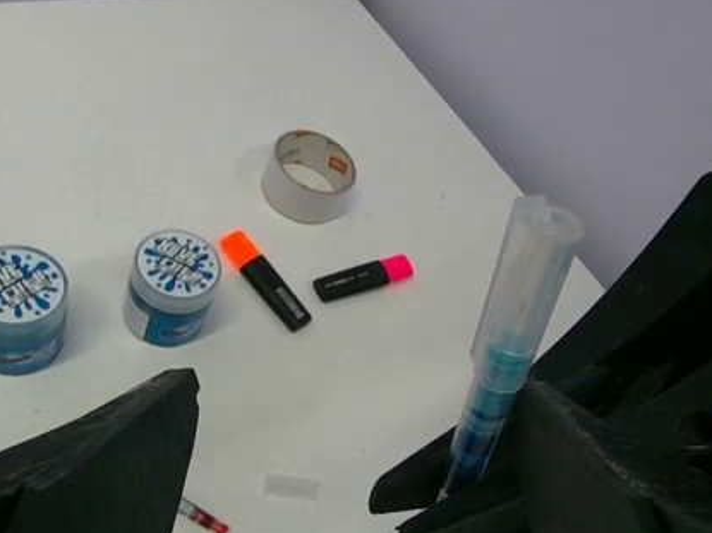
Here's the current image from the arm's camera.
Input: The red pen seen at [205, 518] - right of the hand or not? Yes or no?
Output: no
Input: What's the approach distance from the fingertips to the red pen seen at [205, 518]? Report lengths in cm.
Output: 10.4 centimeters
